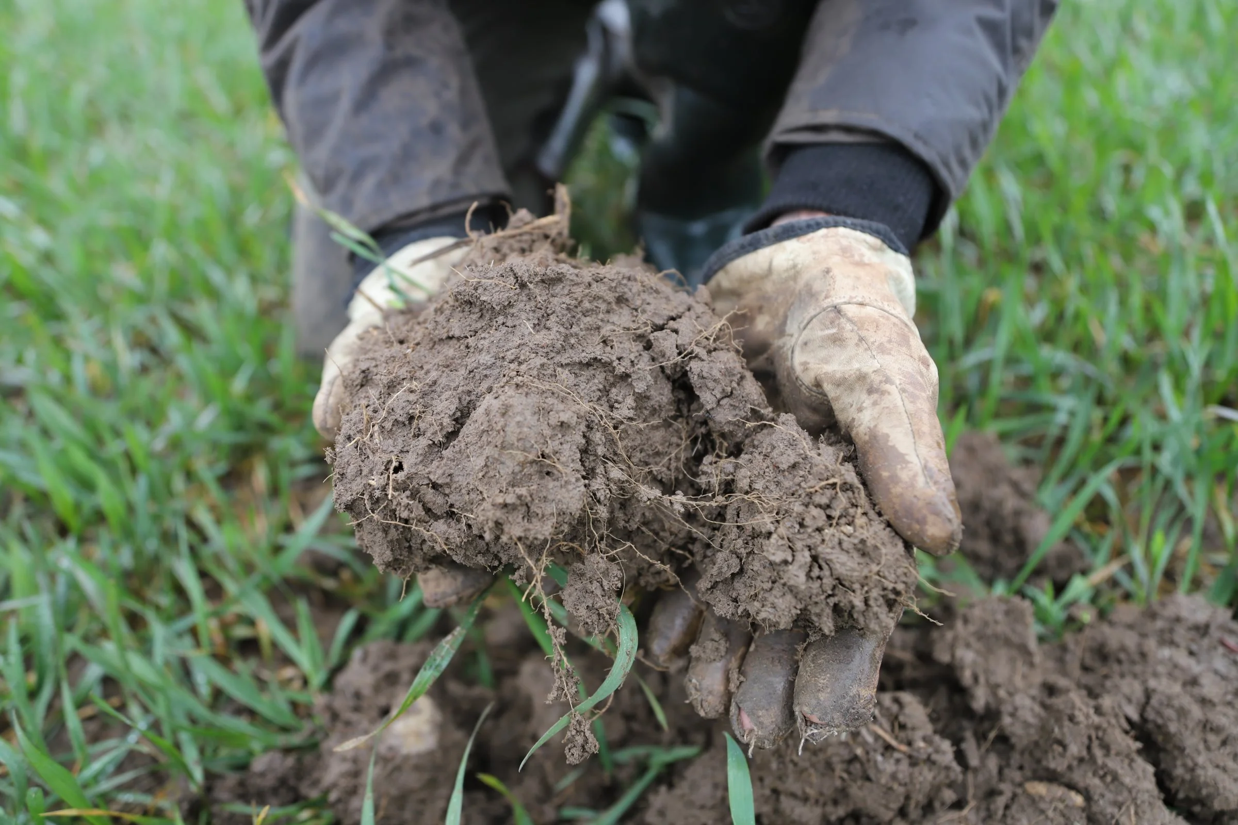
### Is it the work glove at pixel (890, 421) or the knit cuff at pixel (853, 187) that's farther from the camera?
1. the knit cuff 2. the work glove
1

